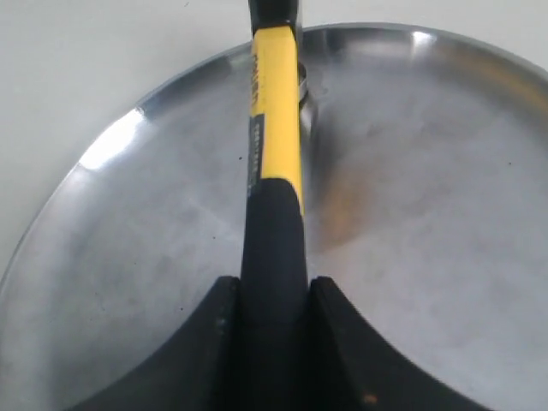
Operator: Along the viewing direction, how far away is pixel (234, 28)? Report lengths in meters. Just the number.
Robot: 0.312
Operator: Work out how far pixel (169, 259) is from the camera's viewpoint. Report lengths in meters. Just the number.
Robot: 0.206
Operator: How far from the camera would you say pixel (396, 42) is? Report lengths in meters. Just the number.
Robot: 0.222
